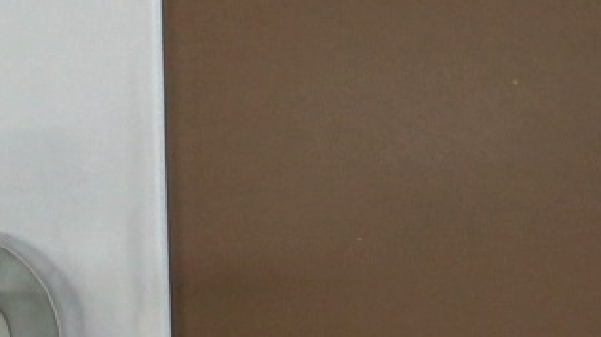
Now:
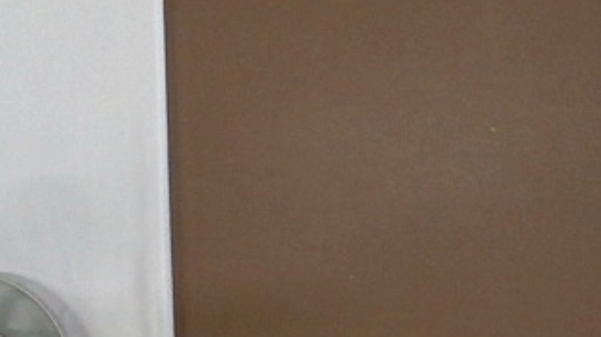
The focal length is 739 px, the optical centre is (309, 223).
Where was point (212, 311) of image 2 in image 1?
[210, 274]
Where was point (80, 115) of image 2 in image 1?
[70, 61]
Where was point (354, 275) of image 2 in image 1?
[364, 237]
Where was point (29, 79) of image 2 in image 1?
[14, 21]
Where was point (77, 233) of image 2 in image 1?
[66, 189]
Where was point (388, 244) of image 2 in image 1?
[401, 205]
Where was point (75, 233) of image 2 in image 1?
[64, 189]
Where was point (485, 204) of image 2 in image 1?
[507, 163]
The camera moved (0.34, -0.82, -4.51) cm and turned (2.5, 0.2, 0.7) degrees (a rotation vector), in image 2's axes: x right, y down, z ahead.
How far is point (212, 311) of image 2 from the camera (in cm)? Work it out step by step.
Same point in image 1: (210, 274)
Lens distortion: small
Without the rotation = (210, 274) rotated by (-2.5, -0.2, -0.7) degrees = (208, 308)
Disparity in x = 208 − 212 = -4 px, too small to triangulate
Depth ≈ 64.1 cm
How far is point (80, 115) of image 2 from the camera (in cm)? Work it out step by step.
Same point in image 1: (70, 61)
Lens distortion: small
Without the rotation = (70, 61) rotated by (-2.5, -0.2, -0.7) degrees = (67, 97)
Disparity in y = 97 − 115 = -18 px
Pixels from centre = 97 − 223 = -126 px
Depth = (focal length × move down − pixels from centre × move ahead) / disparity = (739 × (-0.82) − (-126) × (-4.51)) / (-18) = (-605.98 − 568.26) / (-18) = -1174.24 / (-18) = 65.2 cm
